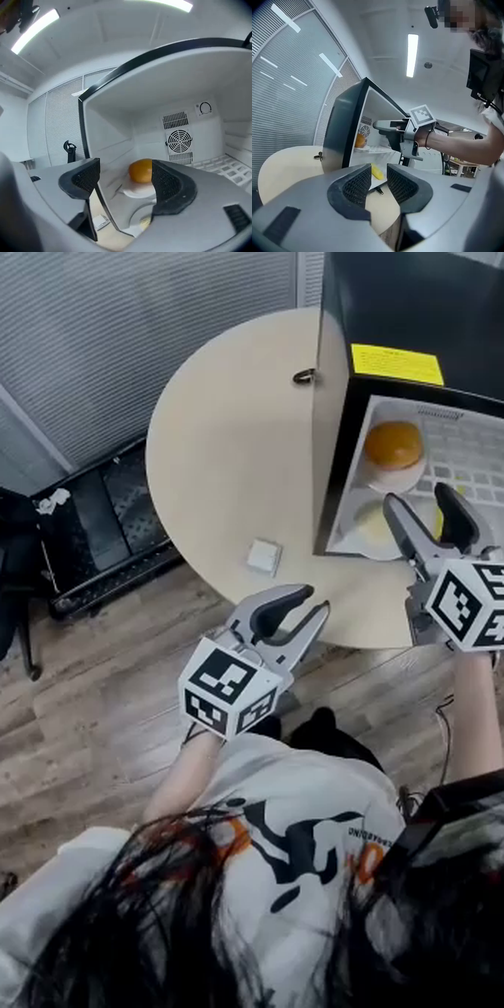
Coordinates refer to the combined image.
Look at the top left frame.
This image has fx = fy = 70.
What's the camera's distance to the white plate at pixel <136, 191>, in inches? 5.3 inches.
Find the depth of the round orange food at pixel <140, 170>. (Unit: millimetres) 162 millimetres.
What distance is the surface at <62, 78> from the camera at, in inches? 48.6 inches.
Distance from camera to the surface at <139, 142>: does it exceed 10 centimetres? Yes.
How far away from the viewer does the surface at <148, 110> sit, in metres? 0.250 metres.
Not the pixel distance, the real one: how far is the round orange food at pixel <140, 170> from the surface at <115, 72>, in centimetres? 20.6 centimetres.
